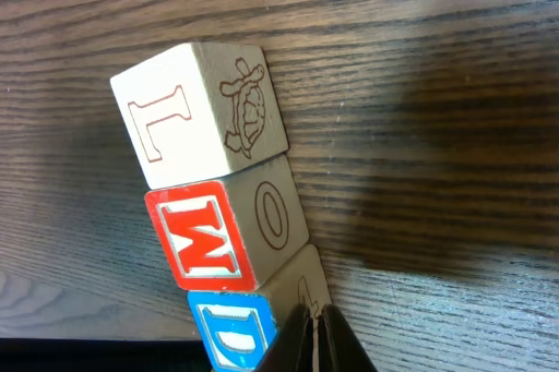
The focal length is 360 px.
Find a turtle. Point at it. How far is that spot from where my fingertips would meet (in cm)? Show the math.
Where the fingertips would meet: at (312, 325), depth ≈ 9.5 cm
Turtle: at (242, 91), depth ≈ 8.9 cm
Forward = object depth - fingertip depth = 8.9 - 9.5 = -0.6 cm
Right of the fingertips ≈ -1.8 cm
Down from the fingertips ≈ -6.1 cm
Total distance = √(forward² + right² + down²) = √((-0.6)² + (-1.8)² + (-6.1)²) = 6.4 cm
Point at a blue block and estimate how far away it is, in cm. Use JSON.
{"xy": [233, 315], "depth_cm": 9.6}
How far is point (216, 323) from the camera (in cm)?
10.0
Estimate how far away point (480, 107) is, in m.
0.08
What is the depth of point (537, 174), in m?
0.08
